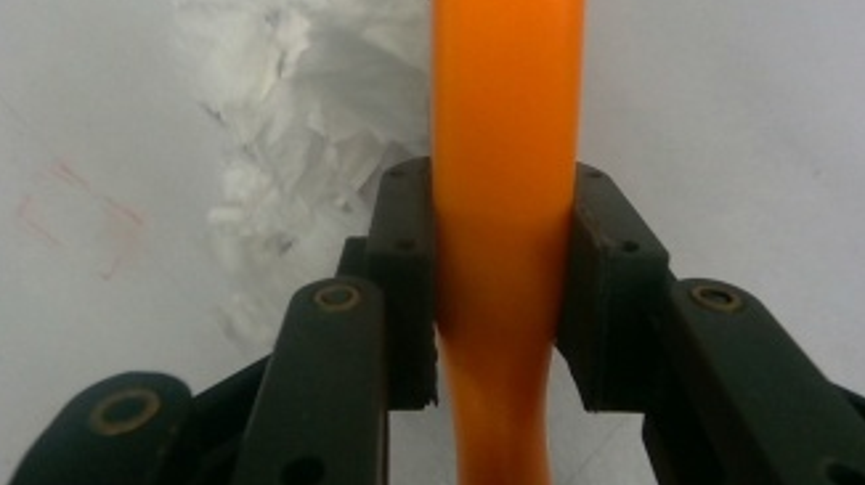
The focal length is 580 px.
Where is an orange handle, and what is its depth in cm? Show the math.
Location: (510, 56)
Edge pixels: (433, 174), (574, 174)
Apparent size = 574 - 433 = 141 px
Actual size: about 2.1 cm
Distance from the camera = focal length * actual size / apparent size = 580 * 2.1 / 141 = 8.6 cm
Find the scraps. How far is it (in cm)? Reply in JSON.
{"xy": [303, 83], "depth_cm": 18.4}
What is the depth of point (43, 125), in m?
0.200
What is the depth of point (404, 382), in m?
0.079
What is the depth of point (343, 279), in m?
0.075
